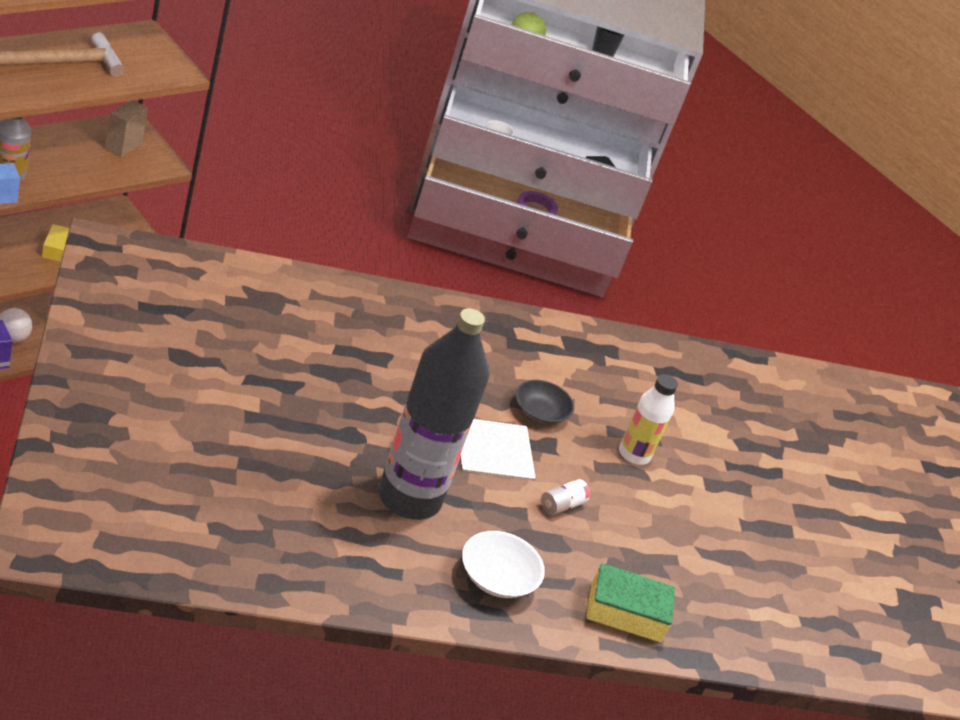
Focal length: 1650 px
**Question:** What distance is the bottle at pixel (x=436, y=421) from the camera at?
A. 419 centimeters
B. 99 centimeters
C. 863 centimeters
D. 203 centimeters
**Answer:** D

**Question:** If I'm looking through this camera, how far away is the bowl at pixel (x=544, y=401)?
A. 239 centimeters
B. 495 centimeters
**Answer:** A

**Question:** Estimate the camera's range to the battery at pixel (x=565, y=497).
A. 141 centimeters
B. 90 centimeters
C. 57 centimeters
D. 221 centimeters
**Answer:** D

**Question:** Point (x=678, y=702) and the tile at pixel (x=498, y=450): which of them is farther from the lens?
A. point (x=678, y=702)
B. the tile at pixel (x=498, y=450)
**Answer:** A

